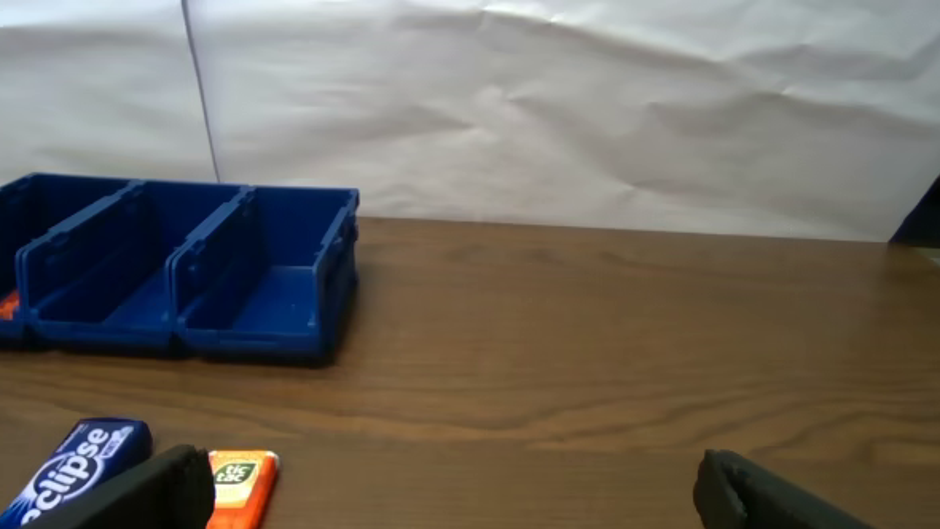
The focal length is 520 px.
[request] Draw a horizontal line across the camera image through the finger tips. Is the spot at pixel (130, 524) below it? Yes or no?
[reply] Yes.
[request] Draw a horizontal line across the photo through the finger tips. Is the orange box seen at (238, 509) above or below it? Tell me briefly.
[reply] The orange box seen at (238, 509) appears below the finger tips in the photo.
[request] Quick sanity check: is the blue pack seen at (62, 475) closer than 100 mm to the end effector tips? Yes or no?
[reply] No
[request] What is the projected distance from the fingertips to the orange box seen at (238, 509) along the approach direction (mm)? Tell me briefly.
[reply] 102 mm in the pointing direction.
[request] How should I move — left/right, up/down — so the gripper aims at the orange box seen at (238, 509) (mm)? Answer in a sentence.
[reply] Slide 113 mm to the left and 145 mm down.
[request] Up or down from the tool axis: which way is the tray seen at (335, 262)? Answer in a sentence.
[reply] For pointing at the tray seen at (335, 262), the required vertical shift in gripper coordinates is down.
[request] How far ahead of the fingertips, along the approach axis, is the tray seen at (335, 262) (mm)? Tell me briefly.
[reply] Approx. 279 mm.
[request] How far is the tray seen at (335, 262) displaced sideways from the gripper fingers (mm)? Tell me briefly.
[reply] Best guess: 98 mm to the left.
